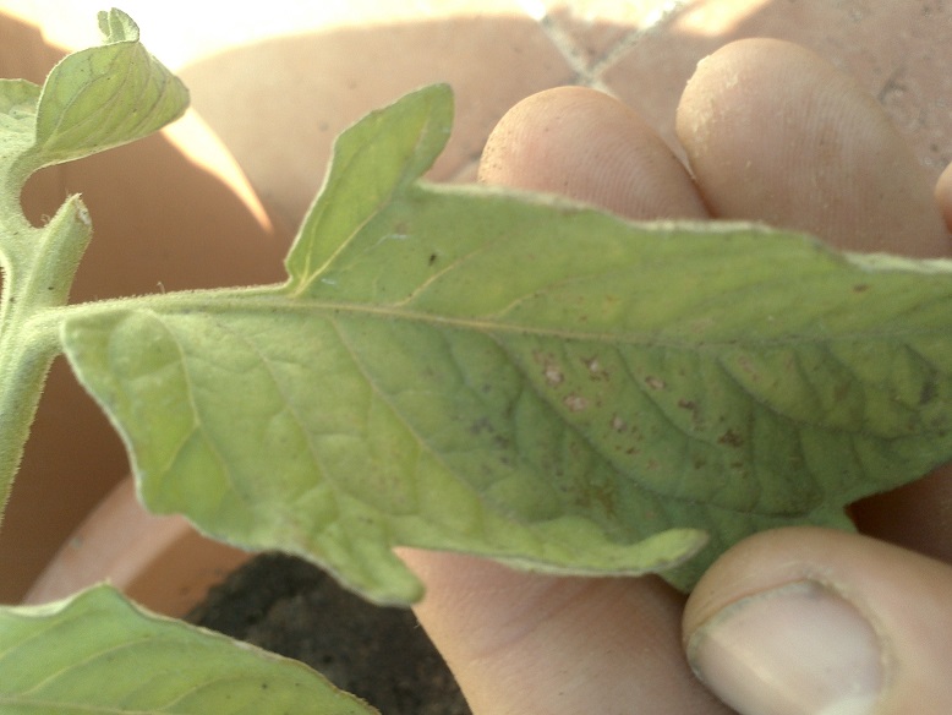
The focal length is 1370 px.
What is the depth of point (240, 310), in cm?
10.2
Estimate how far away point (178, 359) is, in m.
0.096
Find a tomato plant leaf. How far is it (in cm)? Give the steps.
Position in the image: (104, 97)
Edge pixels: (29, 157), (154, 58)
Size in pixels = √((154 - 29)² + (157 - 58)²) = 159 px
Real size ≈ 1.3 cm
Depth = focal length · real size / size in pixels = 1370 · 1.3 / 159 = 11.2 cm
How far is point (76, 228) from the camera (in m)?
0.108
